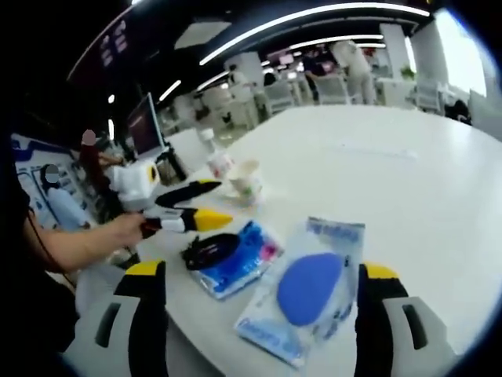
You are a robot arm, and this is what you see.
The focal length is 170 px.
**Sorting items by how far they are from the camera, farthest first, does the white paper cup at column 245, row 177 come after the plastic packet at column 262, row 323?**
no

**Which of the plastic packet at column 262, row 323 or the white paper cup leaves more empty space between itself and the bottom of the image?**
the white paper cup

